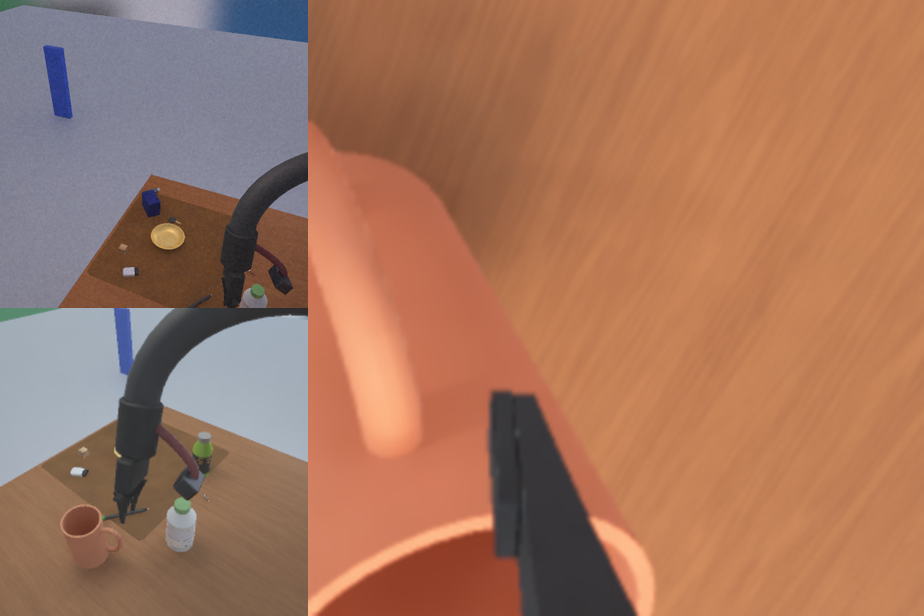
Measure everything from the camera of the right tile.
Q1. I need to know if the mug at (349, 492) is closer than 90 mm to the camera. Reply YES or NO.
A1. NO

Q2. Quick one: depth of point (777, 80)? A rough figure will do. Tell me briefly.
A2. Maybe 287 mm.

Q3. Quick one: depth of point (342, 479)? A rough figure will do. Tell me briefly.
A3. Around 176 mm.

